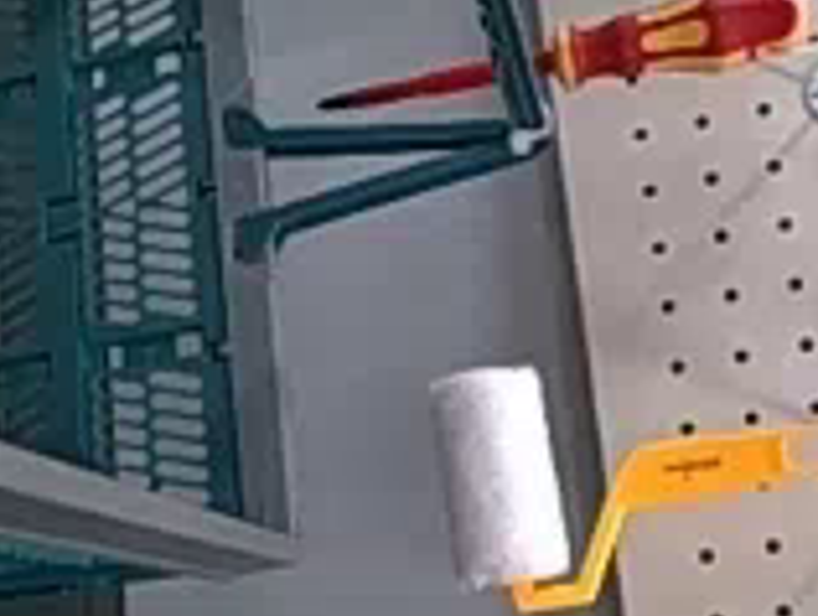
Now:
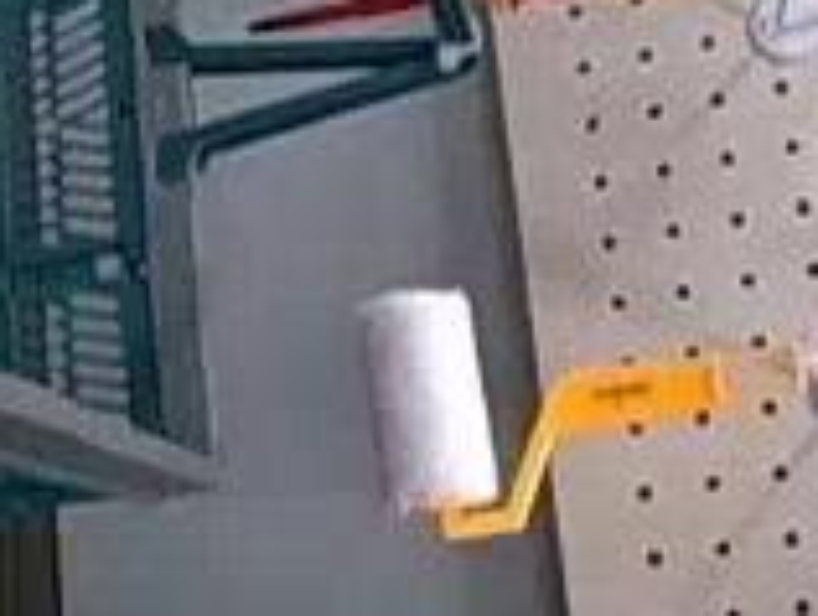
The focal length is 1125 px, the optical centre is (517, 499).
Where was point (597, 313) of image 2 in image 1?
[657, 377]
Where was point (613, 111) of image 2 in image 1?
[670, 178]
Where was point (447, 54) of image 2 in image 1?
[520, 138]
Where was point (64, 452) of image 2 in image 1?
[160, 546]
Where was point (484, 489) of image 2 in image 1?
[555, 563]
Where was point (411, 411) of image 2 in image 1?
[486, 488]
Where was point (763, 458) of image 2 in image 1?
out of view
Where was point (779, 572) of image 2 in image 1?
out of view
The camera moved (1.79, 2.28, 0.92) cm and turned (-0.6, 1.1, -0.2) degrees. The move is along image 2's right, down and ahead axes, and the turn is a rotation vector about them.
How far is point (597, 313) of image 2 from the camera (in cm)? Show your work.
In image 1: (657, 377)
Lens distortion: small
Without the rotation = (657, 377) rotated by (0.6, -1.1, 0.2) degrees = (636, 366)
Shift in y = 366 - 313 = 53 px
Pixels from centre = 366 - 499 = -133 px
Depth = (focal length · move down - pixels from centre · move ahead) / shift = (1125 · 2.28 - (-133) · 0.92) / 53 = (2565 - (-122.36)) / 53 = 2687.36 / 53 = 50.7 cm
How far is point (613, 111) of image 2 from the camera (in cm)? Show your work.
In image 1: (670, 178)
Lens distortion: small
Without the rotation = (670, 178) rotated by (0.6, -1.1, 0.2) degrees = (650, 167)
Shift in y = 167 - 111 = 56 px
Pixels from centre = 167 - 499 = -332 px
Depth = (focal length · move down - pixels from centre · move ahead) / shift = (1125 · 2.28 - (-332) · 0.92) / 56 = (2565 - (-305.44)) / 56 = 2870.44 / 56 = 51.3 cm
